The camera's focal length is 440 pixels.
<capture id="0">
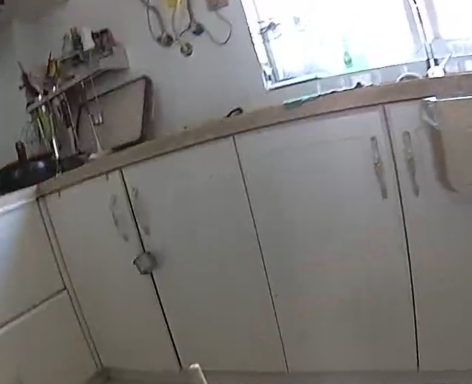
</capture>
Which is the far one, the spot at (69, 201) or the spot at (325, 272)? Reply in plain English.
The spot at (69, 201), it's more distant.
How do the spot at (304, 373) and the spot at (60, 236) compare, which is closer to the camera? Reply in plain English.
That would be the spot at (304, 373).
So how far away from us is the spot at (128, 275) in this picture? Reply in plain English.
I'd estimate 1.33 m.
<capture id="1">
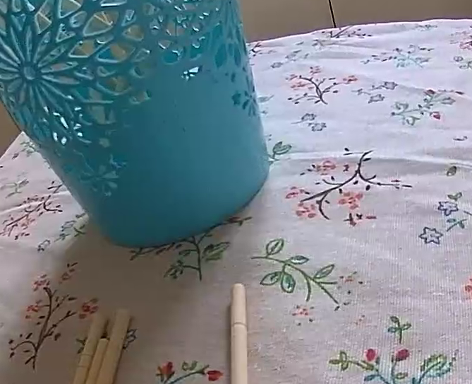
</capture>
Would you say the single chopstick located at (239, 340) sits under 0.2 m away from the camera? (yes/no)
yes
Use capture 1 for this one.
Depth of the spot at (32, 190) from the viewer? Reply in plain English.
Around 0.30 m.
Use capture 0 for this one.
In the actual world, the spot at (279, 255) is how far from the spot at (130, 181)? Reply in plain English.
Around 0.48 m.
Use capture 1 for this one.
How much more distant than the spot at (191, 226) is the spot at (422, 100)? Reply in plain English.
About 0.05 m further away.
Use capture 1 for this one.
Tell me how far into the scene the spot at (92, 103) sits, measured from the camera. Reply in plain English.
0.15 m or so.
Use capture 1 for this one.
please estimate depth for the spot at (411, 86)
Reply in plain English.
Around 0.26 m.
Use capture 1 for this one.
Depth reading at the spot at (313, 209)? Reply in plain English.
The depth is 0.19 m.
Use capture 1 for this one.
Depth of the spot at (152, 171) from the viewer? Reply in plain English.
Depth: 0.18 m.
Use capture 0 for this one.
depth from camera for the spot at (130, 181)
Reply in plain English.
1.25 m, roughly.
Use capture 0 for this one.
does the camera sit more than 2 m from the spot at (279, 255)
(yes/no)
no
